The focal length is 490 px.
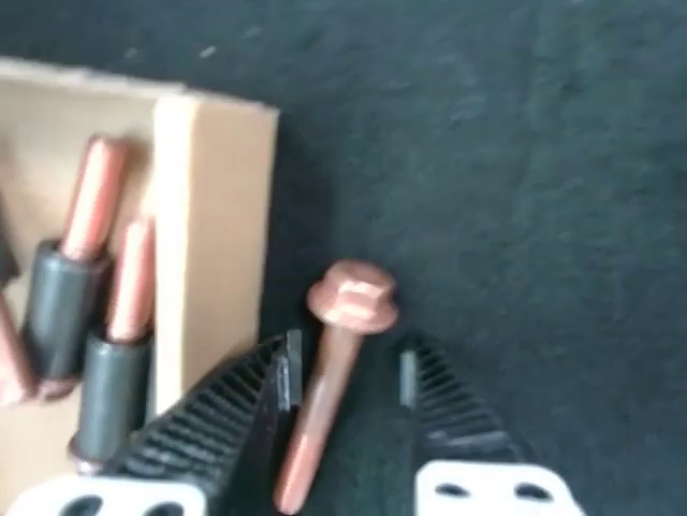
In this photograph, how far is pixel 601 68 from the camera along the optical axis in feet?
0.34

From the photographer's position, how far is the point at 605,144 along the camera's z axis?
0.351 feet

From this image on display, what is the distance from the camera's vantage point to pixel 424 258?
124mm

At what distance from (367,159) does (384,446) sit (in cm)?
8.4

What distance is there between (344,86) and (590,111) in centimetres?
5.4

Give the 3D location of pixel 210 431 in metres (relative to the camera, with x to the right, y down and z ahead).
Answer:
(-0.022, 0.032, 0.088)

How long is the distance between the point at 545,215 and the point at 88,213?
112 millimetres

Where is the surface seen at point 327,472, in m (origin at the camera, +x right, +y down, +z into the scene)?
(-0.002, 0.069, 0.153)

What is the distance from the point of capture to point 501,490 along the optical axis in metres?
0.08

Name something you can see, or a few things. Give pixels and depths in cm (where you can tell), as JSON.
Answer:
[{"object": "cardboard box", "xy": [209, 215]}, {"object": "copper bolt", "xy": [322, 392], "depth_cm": 12.8}]

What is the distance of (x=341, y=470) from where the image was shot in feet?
0.50

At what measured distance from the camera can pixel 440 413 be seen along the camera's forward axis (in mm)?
95

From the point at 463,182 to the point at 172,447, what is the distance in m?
0.08

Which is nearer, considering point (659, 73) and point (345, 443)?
point (659, 73)

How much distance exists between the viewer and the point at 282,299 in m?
0.14

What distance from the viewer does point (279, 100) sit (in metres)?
0.12
